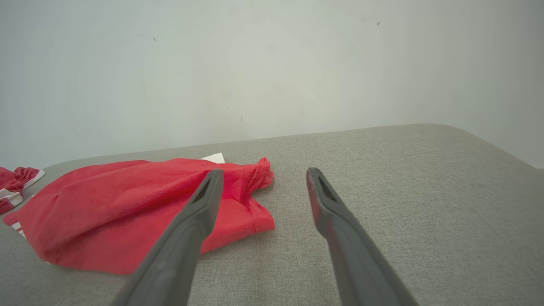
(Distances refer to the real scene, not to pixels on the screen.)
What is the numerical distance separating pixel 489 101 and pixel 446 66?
182mm

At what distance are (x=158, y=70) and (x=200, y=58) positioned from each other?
5.21 inches

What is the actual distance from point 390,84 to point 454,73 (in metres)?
0.17

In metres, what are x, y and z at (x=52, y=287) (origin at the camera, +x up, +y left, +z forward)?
(-0.124, 0.231, 0.203)

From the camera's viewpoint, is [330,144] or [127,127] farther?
[127,127]

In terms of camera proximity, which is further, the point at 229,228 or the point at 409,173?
the point at 409,173

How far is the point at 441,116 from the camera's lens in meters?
0.60

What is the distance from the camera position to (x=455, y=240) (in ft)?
0.63

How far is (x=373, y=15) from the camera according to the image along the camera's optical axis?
49.7cm

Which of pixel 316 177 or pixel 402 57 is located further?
pixel 402 57

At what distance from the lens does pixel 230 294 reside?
0.18 m

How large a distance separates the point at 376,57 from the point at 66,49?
2.864 ft

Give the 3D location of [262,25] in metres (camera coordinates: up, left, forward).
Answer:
(0.364, 0.027, 0.520)

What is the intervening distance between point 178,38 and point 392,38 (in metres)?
0.56

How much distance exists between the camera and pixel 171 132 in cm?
67.3

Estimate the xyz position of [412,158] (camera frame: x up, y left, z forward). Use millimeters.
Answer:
(17, -215, 316)

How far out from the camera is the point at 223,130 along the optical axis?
660 millimetres

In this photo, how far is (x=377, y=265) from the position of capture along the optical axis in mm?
63

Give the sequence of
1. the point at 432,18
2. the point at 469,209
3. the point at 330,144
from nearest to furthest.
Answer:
the point at 469,209, the point at 330,144, the point at 432,18

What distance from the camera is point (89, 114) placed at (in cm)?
65.7

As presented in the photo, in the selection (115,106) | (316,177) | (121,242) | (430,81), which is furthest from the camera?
(115,106)

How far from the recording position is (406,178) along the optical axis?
275mm

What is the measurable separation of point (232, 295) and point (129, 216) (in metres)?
0.13
